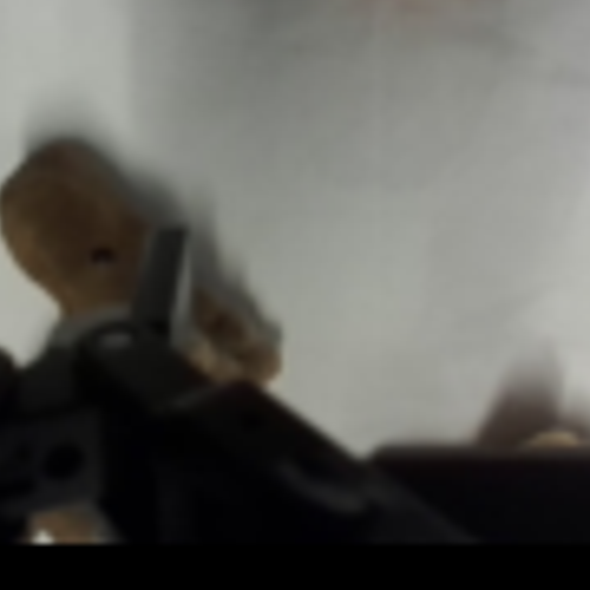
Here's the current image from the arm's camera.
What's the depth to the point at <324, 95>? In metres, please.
0.275 m
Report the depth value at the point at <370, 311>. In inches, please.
12.4 in
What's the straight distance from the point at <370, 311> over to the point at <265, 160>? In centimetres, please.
7.4 cm
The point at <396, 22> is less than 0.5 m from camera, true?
Yep
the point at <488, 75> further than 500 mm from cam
Nope
